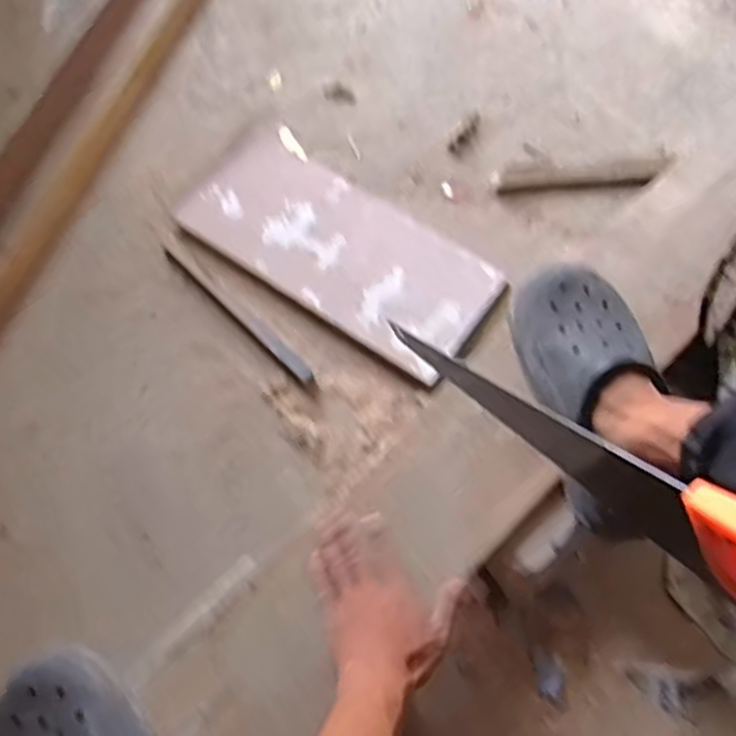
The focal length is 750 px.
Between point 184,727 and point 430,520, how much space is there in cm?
27.9

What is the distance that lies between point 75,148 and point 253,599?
2.198 feet

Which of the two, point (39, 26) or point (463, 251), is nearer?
point (463, 251)

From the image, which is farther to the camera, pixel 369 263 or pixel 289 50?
pixel 289 50

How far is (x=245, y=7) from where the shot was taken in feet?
3.537

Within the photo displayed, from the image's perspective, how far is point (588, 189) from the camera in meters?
0.955

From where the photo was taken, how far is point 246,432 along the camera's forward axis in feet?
2.716

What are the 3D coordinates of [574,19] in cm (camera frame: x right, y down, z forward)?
(29.8, -50.3, 107.8)

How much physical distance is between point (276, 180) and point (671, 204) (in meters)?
0.474

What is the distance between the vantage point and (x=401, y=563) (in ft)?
2.223

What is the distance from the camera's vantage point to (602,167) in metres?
0.953

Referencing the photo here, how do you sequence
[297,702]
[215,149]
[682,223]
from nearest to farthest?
[297,702] < [682,223] < [215,149]

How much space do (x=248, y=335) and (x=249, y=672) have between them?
376 millimetres

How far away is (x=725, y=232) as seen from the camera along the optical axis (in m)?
0.845

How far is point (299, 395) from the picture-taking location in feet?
2.763

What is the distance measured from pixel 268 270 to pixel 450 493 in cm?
35.6

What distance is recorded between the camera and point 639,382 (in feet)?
2.126

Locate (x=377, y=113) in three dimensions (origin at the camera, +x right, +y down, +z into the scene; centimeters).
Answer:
(1.3, -34.3, 100.2)

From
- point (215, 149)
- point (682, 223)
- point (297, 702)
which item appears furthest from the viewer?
point (215, 149)

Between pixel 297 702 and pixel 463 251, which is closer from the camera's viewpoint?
pixel 297 702

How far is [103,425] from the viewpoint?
2.746 ft

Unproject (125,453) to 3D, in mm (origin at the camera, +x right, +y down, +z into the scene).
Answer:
(-270, 95, 824)

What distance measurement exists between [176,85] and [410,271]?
0.442m
